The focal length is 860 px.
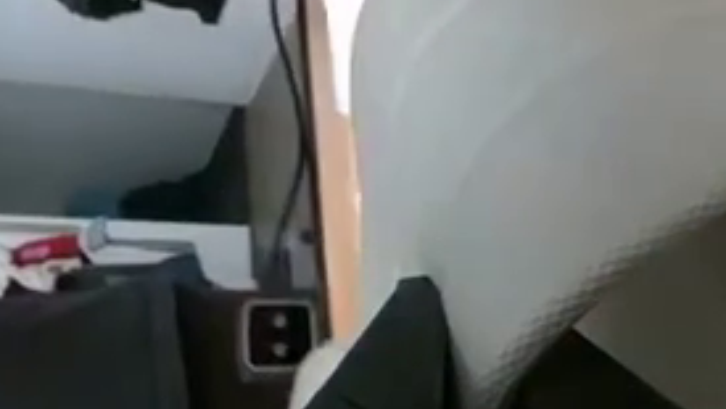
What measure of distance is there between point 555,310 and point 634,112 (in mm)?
23

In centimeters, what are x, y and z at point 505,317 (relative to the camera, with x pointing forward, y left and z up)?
(8.2, -1.4, -1.1)

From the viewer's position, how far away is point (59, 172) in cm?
410.1

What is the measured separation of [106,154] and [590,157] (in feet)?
13.813

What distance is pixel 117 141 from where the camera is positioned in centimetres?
408.1

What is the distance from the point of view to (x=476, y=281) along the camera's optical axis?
0.292 feet

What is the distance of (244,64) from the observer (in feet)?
12.705

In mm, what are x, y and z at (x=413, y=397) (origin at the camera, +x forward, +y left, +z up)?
(73, -4, -16)

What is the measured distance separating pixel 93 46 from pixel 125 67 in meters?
0.180

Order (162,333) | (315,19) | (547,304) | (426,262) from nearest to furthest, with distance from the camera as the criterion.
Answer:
(547,304)
(426,262)
(315,19)
(162,333)

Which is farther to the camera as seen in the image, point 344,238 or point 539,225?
point 344,238

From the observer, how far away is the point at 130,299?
32.36 inches

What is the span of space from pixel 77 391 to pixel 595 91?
2.376 ft

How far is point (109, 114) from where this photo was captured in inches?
156.65

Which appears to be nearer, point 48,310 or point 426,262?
point 426,262

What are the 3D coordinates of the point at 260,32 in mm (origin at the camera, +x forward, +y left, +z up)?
(3720, 445, 750)

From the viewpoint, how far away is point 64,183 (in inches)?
163.05

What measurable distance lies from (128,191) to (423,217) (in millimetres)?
4284

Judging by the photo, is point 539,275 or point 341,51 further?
point 341,51

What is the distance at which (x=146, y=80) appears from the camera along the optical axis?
12.690ft

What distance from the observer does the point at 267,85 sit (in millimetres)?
3895

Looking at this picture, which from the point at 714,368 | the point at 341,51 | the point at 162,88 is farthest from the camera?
the point at 162,88
